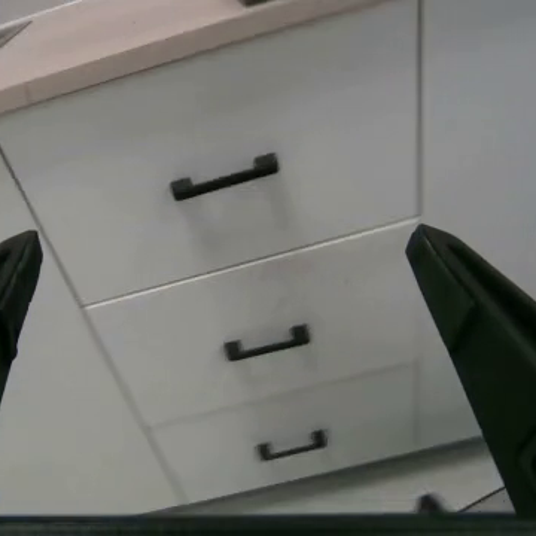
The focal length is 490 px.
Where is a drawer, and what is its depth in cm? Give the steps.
Position in the image: (302, 94)
Edge pixels: (36, 212), (415, 104)
Span in the image = sqrt((415 - 36)^2 + (212 - 104)^2) = 394 px
Physical span ≈ 37.0 cm
Depth = focal length * physical span / span in the image = 490 * 37.0 / 394 = 46.0 cm
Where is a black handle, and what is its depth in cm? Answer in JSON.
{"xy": [186, 191], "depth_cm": 45.4}
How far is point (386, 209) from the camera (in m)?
0.508
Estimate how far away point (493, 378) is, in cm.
9.6
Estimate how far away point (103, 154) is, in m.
0.446
